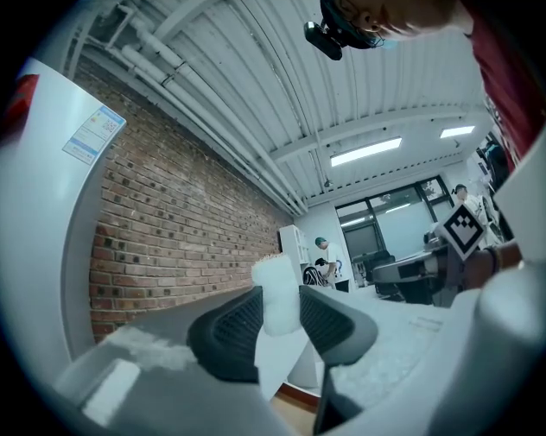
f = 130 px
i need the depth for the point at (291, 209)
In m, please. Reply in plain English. The point at (291, 209) appears at a camera distance of 3.02 m.
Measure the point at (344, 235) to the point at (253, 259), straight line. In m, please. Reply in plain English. distance from the point at (344, 235) to the point at (253, 259) is roughly 2.55 m
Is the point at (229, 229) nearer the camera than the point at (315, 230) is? Yep.
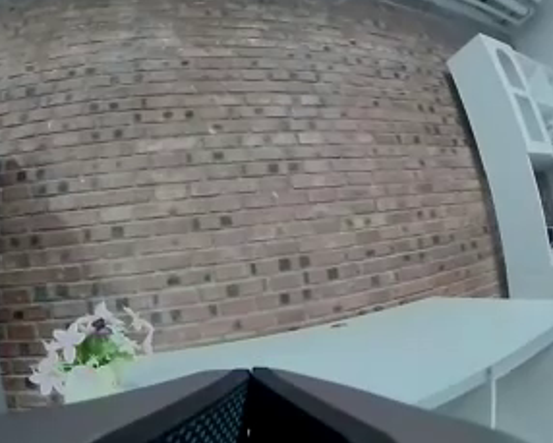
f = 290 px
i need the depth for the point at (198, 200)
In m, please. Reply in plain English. The point at (198, 200) appears at a camera distance of 0.95 m.
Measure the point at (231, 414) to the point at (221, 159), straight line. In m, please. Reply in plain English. distance from the point at (231, 414) to the point at (221, 159) is roughly 0.97 m
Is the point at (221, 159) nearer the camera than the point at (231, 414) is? Nope.
